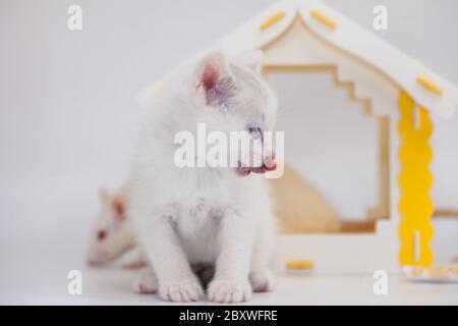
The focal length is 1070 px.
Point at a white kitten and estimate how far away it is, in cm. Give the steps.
Pixel: (205, 194)
Edge pixels: (194, 300), (215, 51)
Span in pixels = √((215 - 194)² + (300 - 51)²) = 250 px
Physical span ≈ 17.0 cm
Distance = focal length · physical span / span in pixels = 1070 · 17.0 / 250 = 72.8 cm
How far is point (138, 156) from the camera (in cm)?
74.9
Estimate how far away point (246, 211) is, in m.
0.733
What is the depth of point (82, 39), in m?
0.853
